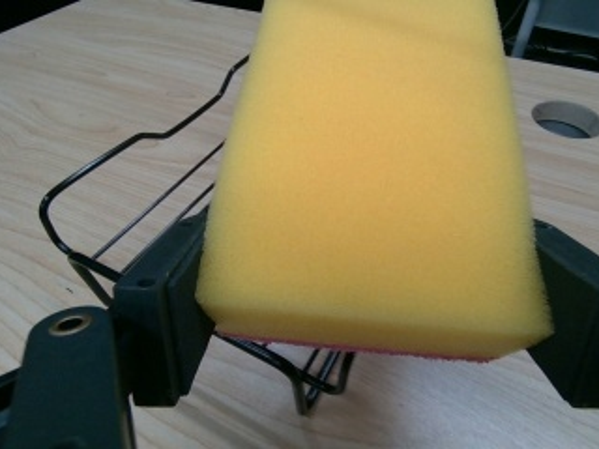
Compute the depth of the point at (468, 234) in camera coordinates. It's about 3.0 inches away.
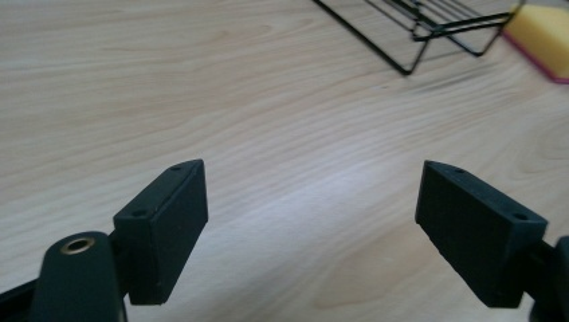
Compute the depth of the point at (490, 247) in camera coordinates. It's about 2.7 inches away.
